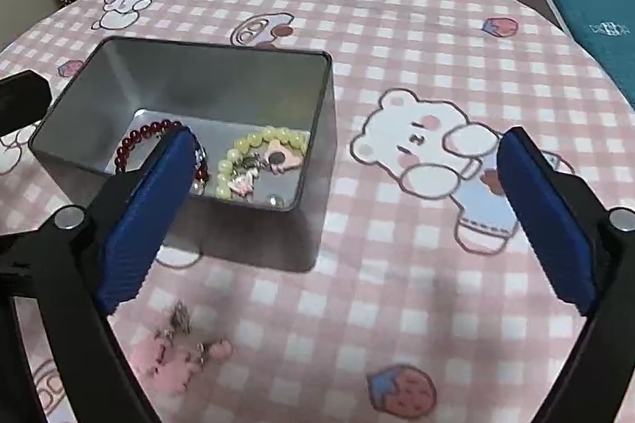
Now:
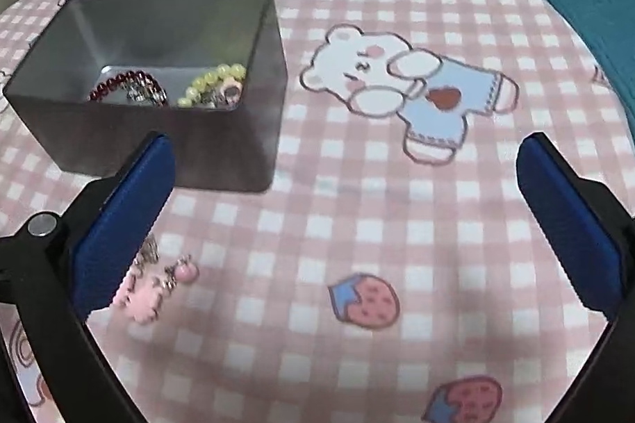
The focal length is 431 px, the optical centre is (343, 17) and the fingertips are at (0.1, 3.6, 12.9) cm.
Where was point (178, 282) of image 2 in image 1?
[210, 359]
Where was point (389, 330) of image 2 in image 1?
[423, 420]
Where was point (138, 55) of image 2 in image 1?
[177, 101]
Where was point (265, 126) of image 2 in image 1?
[312, 199]
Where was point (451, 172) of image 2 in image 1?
[501, 263]
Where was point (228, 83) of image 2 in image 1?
[273, 148]
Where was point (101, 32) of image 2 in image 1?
[137, 74]
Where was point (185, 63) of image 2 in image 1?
[227, 118]
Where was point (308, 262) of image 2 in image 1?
[348, 349]
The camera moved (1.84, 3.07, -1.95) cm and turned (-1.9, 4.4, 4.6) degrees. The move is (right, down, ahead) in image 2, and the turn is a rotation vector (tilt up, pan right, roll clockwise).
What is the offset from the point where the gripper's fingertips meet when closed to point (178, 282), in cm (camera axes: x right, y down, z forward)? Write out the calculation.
Same point in image 1: (210, 359)
Lens distortion: too large to triangulate
Depth ≈ 16.3 cm
Right of the camera ≈ -7.8 cm
Down from the camera ≈ 12.5 cm
From the fingertips = (right, down, depth) − fingertips = (-7.8, 12.5, 16.3) − (0.1, 3.6, 12.9) = (-7.9, 8.9, 3.4) cm
Between the fingers? no
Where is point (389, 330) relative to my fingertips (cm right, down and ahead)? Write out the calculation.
Same point in image 1: (423, 420)
Lens distortion: too large to triangulate
Depth ≈ 14.6 cm
Right of the camera ≈ 2.0 cm
Down from the camera ≈ 13.3 cm
From the fingertips = (right, down, depth) − fingertips = (2.0, 13.3, 14.6) − (0.1, 3.6, 12.9) = (1.9, 9.7, 1.7) cm
Between the fingers? no
